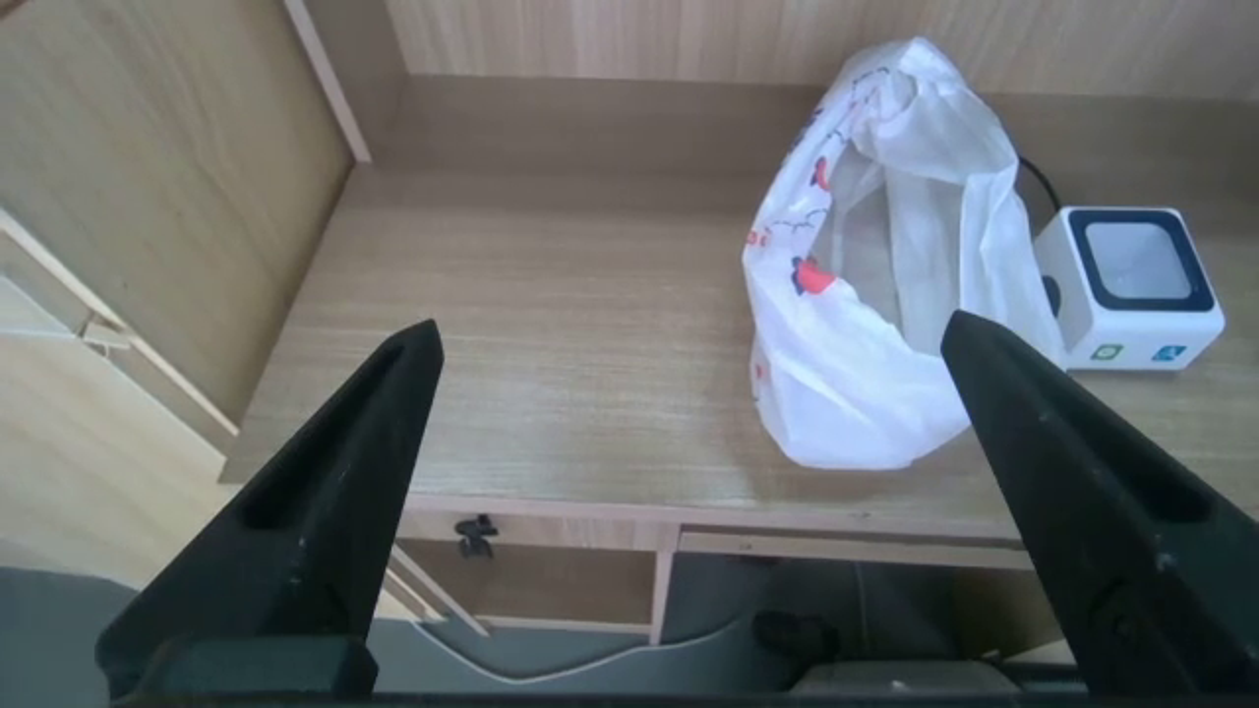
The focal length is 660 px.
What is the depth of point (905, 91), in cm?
54.8
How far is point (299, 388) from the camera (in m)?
0.48
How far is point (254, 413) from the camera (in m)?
0.47
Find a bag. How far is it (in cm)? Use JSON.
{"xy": [890, 236], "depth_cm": 55.5}
